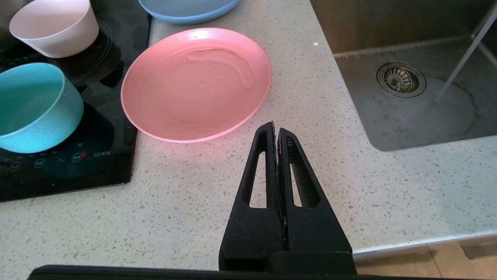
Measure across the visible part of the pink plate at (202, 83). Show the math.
Physical size ≈ 19.8 cm
Endpoints: (120, 98), (271, 72)
Apparent size = √((271 - 120)² + (98 - 72)²) = 153 px
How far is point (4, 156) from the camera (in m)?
0.33
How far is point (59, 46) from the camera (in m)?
0.40
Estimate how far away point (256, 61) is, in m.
0.35
